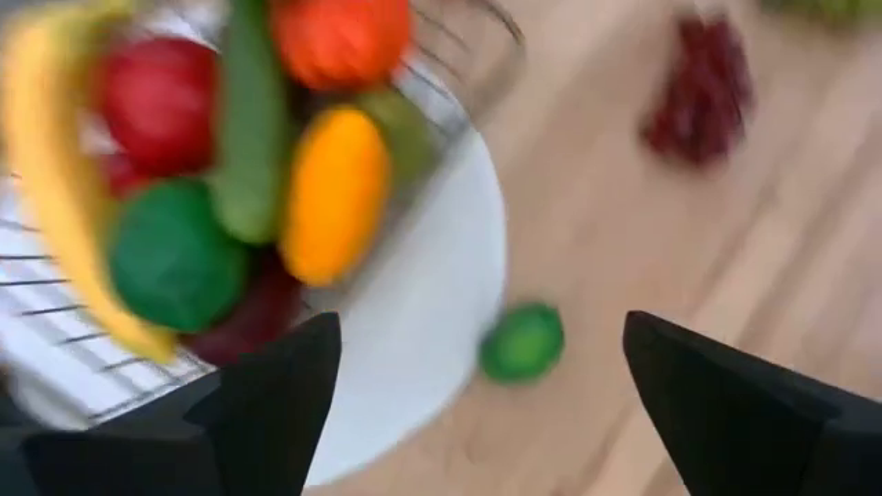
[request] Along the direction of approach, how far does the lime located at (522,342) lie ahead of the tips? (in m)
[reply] 0.162
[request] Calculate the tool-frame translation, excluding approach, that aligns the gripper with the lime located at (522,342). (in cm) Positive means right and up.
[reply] 4.1, -10.2
